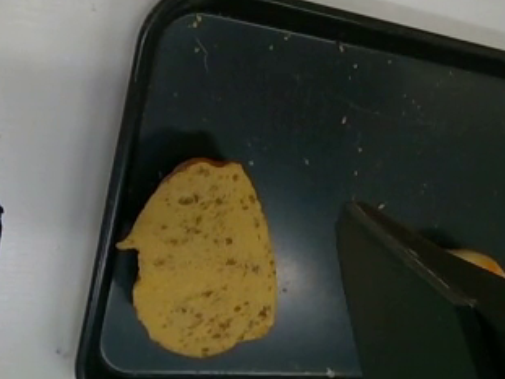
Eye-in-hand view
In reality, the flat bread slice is 7.5 cm wide.
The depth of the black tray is 31.4 cm.
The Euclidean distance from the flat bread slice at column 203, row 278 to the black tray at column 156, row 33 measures 13.1 cm.
